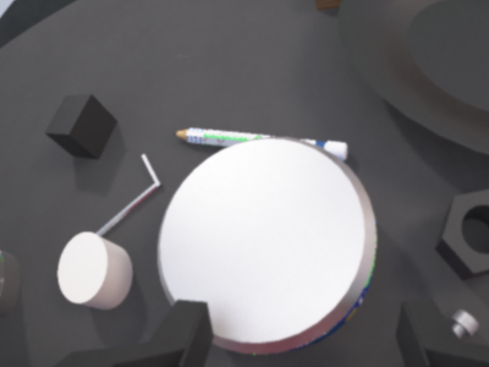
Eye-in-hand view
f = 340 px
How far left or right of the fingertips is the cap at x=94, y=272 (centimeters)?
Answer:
Left: 10.0 cm
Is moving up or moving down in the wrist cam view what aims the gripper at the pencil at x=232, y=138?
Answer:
Up
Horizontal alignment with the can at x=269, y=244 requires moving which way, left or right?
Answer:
Left
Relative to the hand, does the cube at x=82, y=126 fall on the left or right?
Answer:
Left
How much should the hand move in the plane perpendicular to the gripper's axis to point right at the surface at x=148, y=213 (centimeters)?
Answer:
Left: 8.5 cm, up: 0.3 cm
